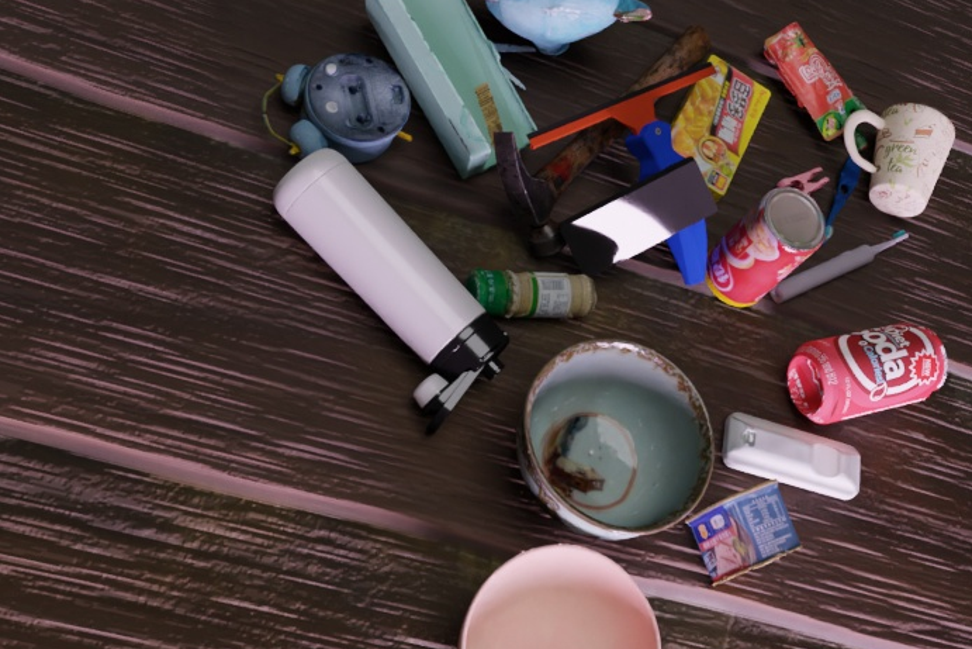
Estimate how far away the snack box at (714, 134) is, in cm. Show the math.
Opposite edges: (763, 85), (707, 186)
True size parallel to the image plane ≈ 11.5 cm
Apparent size = √((763 − 707)² + (186 − 85)²) = 115 px
Focal length ≈ 1290 px
Depth = focal length × true size ÷ apparent size = 1290 × 11.5 ÷ 115 = 129.0 cm
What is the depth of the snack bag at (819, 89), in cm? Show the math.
Opposite edges: (769, 36), (841, 136)
True size parallel to the image plane ≈ 13.1 cm
Apparent size = √((841 − 769)² + (136 − 36)²) = 123 px
Depth = focal length × true size ÷ apparent size = 1290 × 13.1 ÷ 123 = 137.4 cm
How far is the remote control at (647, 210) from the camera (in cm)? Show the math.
Opposite edges: (570, 254), (706, 184)
True size parallel to the image plane ≈ 13.4 cm
Apparent size = √((706 − 570)² + (254 − 184)²) = 153 px
Depth = focal length × true size ÷ apparent size = 1290 × 13.4 ÷ 153 = 113.0 cm
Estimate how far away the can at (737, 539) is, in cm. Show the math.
Opposite edges: (698, 551), (788, 513)
True size parallel to the image plane ≈ 8.0 cm
Apparent size = √((788 − 698)² + (551 − 513)²) = 98 px
Depth = focal length × true size ÷ apparent size = 1290 × 8.0 ÷ 98 = 105.3 cm
